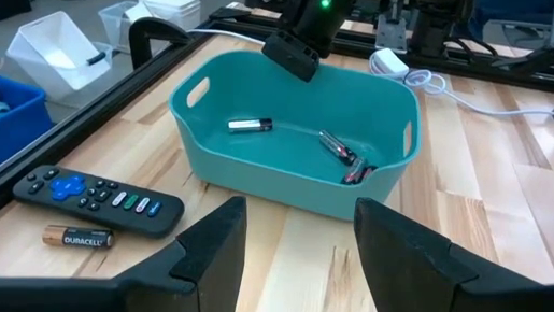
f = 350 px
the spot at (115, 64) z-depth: 201cm
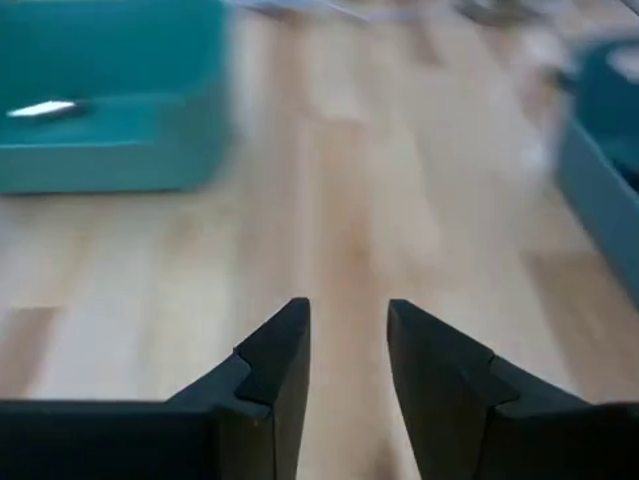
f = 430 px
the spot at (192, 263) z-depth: 25cm
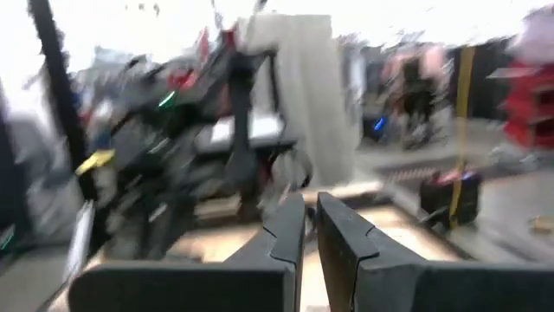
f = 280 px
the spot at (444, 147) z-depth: 472cm
